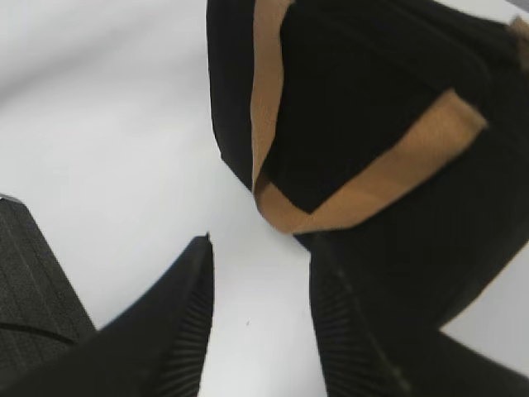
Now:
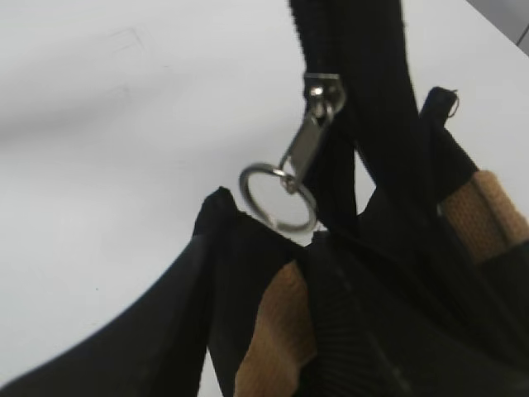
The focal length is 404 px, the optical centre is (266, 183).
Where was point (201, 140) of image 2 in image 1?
[189, 53]
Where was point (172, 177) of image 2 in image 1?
[175, 80]
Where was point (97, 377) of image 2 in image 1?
on the gripper
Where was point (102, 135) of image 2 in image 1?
[112, 65]
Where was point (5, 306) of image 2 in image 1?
[74, 182]
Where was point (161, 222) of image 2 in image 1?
[175, 109]
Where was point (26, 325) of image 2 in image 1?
[94, 189]
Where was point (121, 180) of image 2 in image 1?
[137, 90]
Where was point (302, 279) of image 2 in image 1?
moved
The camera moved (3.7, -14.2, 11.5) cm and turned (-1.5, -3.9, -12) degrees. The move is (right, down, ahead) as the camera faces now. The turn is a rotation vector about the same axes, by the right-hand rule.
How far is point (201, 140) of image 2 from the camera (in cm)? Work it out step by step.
Match in image 1: (189, 53)
Lens distortion: small
Without the rotation = (189, 53) rotated by (1.5, 3.9, 12) degrees = (246, 32)
Parallax in y = 32 - 140 = -108 px
Pixels from centre = 32 - 183 = -151 px
Depth = (focal length * move down - pixels from centre * move ahead) / parallax = (404 * (-14.2) - (-151) * 11.5) / (-108) = (-5736.8 - (-1736.5)) / (-108) = -4000.3 / (-108) = 37.0 cm
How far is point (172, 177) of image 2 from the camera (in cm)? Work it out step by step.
Match in image 1: (175, 80)
Lens distortion: small
Without the rotation = (175, 80) rotated by (1.5, 3.9, 12) degrees = (227, 56)
Parallax in y = 56 - 177 = -121 px
Pixels from centre = 56 - 183 = -127 px
Depth = (focal length * move down - pixels from centre * move ahead) / parallax = (404 * (-14.2) - (-127) * 11.5) / (-121) = (-5736.8 - (-1460.5)) / (-121) = -4276.3 / (-121) = 35.3 cm
